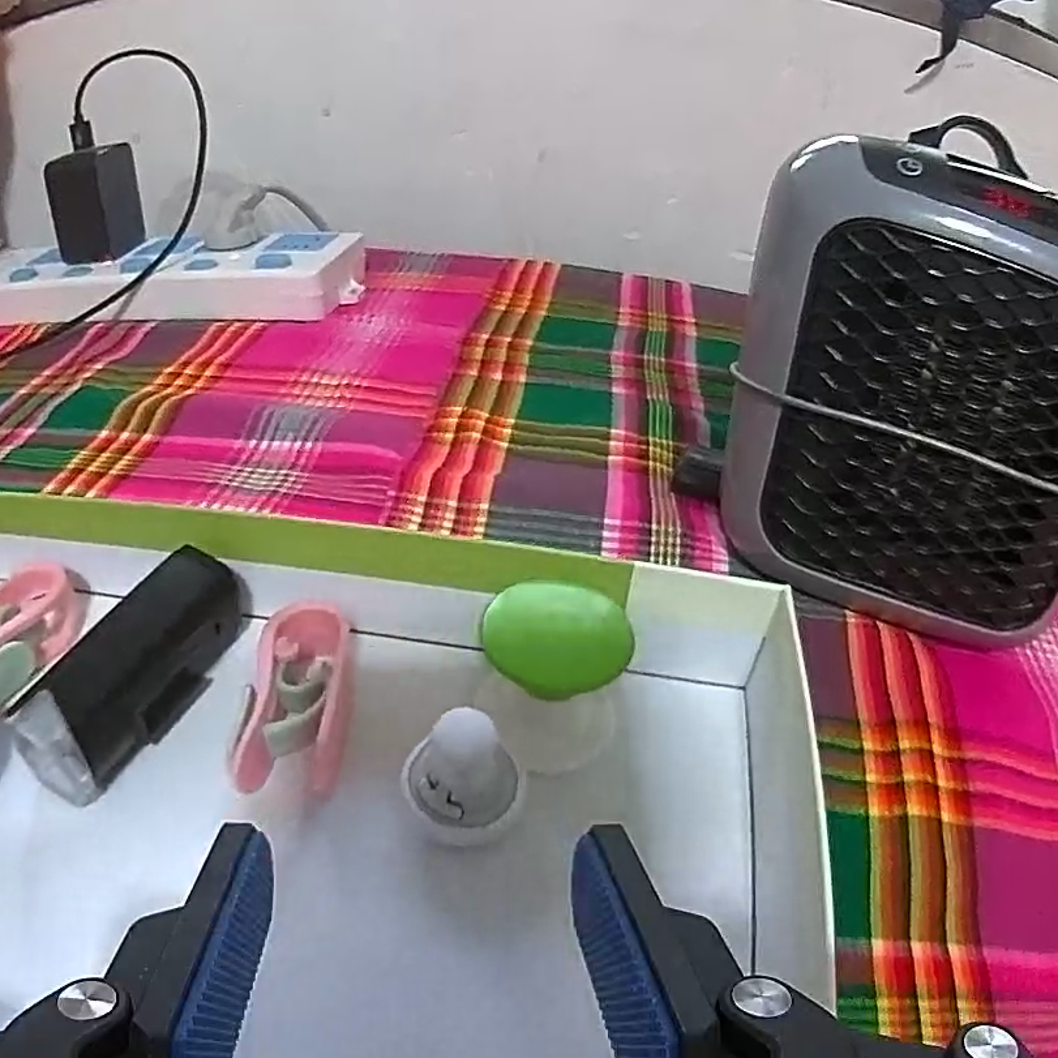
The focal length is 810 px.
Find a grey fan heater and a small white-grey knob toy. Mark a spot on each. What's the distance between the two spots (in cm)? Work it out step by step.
Grey fan heater: at (952, 342), depth ≈ 14.9 cm
Small white-grey knob toy: at (459, 771), depth ≈ 15.4 cm
Difference in the image plane ≈ 15.2 cm
Depth difference = 15.4 - 14.9 = 0.5 cm
Total distance = √(difference in the image plane² + depth difference²) = √(15.2² + 0.5²) = 15.2 cm
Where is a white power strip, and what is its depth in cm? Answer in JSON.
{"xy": [292, 277], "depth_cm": 35.3}
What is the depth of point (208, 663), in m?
0.194
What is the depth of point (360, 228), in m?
0.501
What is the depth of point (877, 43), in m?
0.319
